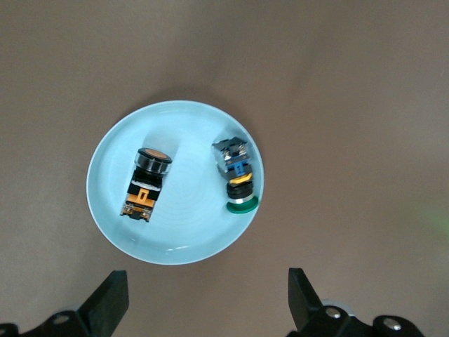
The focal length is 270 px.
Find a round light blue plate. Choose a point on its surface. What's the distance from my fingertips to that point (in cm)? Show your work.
Where the fingertips would meet: at (209, 274), depth ≈ 16.4 cm
Round light blue plate: at (191, 226), depth ≈ 32.4 cm
Forward = object depth - fingertip depth = 32.4 - 16.4 = 16.0 cm
Right of the fingertips ≈ -3.2 cm
Down from the fingertips ≈ 0.3 cm
Total distance = √(forward² + right² + down²) = √(16.0² + (-3.2)² + 0.3²) = 16.3 cm
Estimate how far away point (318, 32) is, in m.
0.291
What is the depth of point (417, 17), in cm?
31.5
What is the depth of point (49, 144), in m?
0.260
